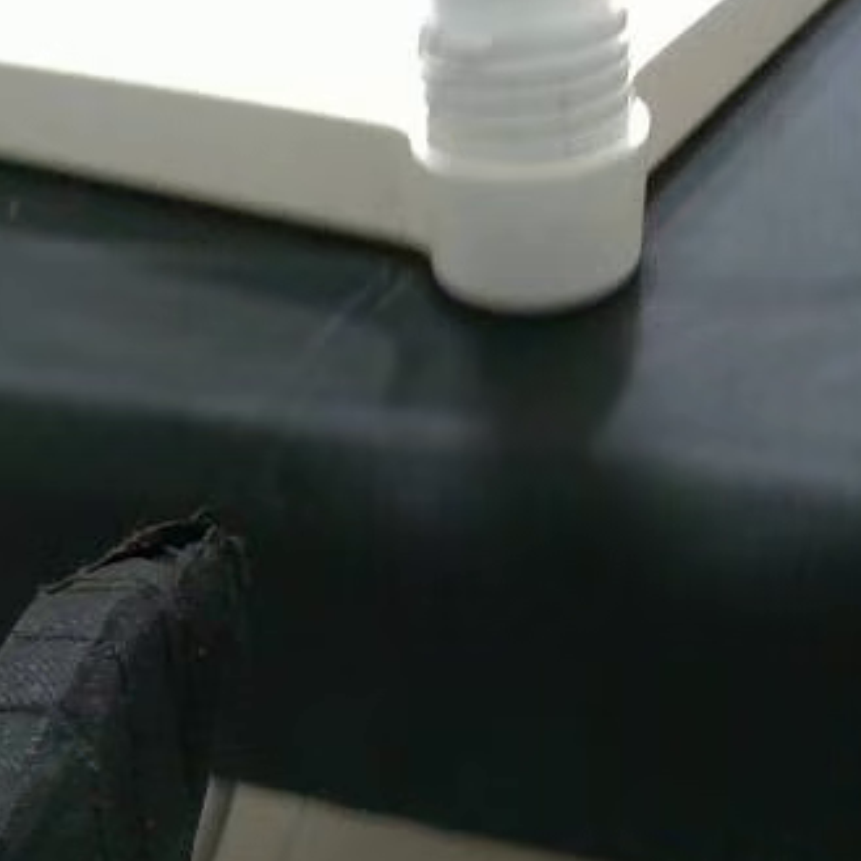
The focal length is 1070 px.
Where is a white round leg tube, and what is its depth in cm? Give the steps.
Location: (529, 145)
Edges: (422, 68), (629, 68)
Span in pixels = 629 - 422 = 207 px
Physical span ≈ 4.1 cm
Distance from the camera = focal length · physical span / span in pixels = 1070 · 4.1 / 207 = 21.2 cm
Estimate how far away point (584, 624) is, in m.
0.194
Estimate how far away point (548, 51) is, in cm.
20.6
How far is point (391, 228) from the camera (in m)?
0.251
